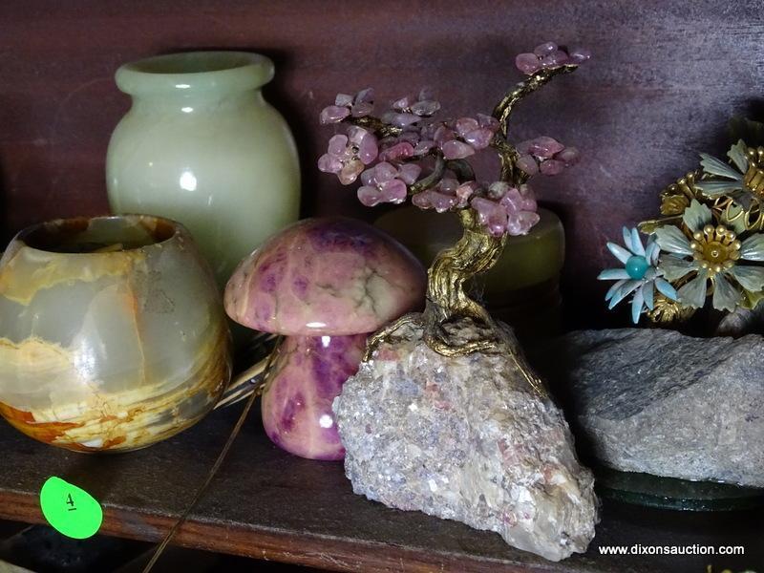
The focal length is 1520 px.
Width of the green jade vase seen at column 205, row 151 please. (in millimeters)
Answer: 82 mm
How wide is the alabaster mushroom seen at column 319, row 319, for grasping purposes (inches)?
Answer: 2.9 in
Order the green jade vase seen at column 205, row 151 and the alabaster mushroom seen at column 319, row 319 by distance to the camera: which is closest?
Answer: the alabaster mushroom
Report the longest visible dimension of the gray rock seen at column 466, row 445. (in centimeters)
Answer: 10.0 cm
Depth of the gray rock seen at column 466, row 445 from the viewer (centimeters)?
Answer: 53.4 cm
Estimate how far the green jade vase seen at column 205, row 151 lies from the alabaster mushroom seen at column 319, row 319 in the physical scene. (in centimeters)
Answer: 12.4 cm
